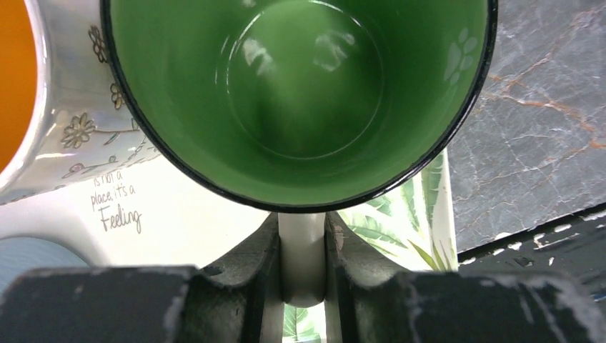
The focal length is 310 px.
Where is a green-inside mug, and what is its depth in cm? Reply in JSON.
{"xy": [299, 98], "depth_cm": 16.0}
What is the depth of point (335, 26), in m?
0.153
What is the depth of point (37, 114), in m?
0.074
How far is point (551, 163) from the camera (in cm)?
20.4
